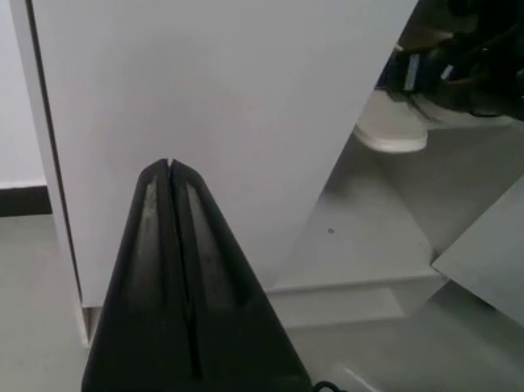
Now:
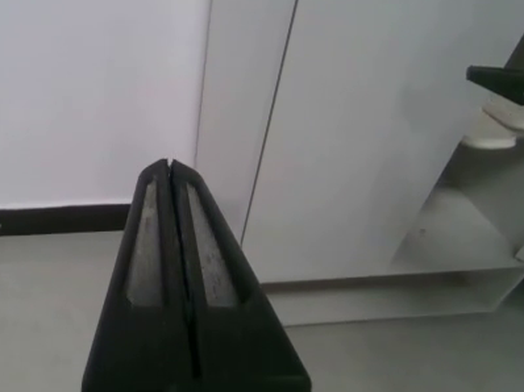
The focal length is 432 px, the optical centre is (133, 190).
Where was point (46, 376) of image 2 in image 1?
out of view
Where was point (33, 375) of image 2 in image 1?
out of view
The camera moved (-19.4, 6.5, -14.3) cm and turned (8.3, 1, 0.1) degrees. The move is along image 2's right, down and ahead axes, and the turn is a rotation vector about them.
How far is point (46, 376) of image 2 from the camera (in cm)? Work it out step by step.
Match in image 1: out of view, so can't triangulate
Depth by eye ≈ 59.9 cm
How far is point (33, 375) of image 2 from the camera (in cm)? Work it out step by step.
Match in image 1: out of view, so can't triangulate
Depth by eye ≈ 60.0 cm
